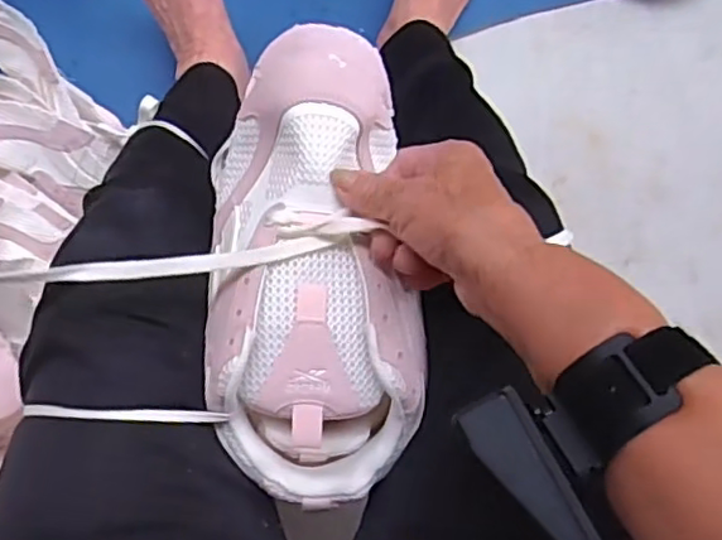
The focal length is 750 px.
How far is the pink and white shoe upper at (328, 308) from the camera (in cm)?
41.3
